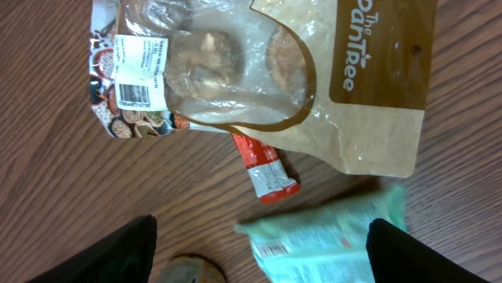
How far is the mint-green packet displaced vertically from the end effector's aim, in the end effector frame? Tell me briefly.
Looks like 0.088 metres down.

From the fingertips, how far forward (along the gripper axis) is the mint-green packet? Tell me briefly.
Close to 0.079 metres.

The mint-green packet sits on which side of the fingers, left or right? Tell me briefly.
Hmm, right.

